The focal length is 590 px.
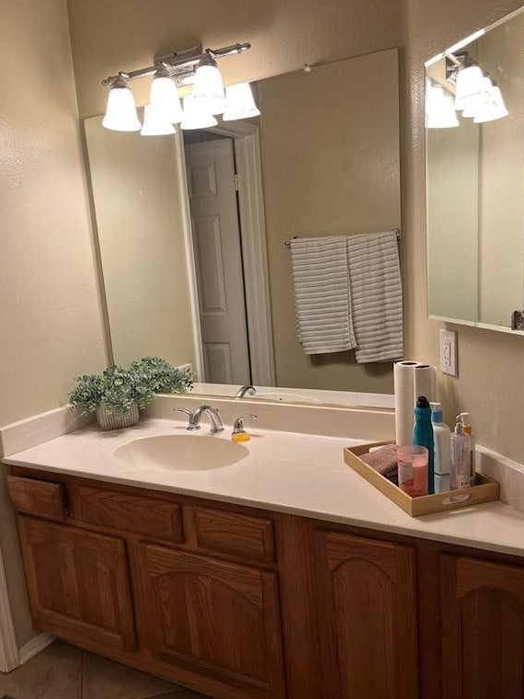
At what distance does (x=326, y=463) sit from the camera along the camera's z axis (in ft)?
5.84

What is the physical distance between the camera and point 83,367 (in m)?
2.39

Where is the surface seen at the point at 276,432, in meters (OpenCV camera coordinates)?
(0.05, 0.30, 2.09)

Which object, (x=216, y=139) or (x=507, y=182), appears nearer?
(x=507, y=182)

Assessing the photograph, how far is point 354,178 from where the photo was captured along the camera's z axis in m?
1.85

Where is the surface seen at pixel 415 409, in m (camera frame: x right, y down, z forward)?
(0.40, 0.16, 1.51)

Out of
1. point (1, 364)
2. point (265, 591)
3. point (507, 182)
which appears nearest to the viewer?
point (507, 182)

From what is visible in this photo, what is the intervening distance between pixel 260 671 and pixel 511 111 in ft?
5.26

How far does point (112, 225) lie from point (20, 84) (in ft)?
1.93

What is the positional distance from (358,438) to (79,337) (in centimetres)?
119

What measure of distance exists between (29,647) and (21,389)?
976 mm

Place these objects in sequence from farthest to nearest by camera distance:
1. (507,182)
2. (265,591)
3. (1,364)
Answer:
(1,364) > (265,591) > (507,182)

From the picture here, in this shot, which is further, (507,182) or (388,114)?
(388,114)

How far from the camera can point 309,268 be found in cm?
198

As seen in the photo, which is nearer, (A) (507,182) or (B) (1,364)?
(A) (507,182)

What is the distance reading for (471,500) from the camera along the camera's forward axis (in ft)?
4.67

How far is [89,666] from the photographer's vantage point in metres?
2.13

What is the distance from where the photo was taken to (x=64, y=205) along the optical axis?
2309mm

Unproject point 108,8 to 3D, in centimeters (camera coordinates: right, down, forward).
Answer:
(-58, -128, 222)

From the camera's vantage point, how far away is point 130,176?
7.77 feet

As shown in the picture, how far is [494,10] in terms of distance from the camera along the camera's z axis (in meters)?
1.34

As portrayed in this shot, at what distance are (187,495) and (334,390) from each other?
2.06 ft

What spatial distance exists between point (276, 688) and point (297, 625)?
0.23 metres
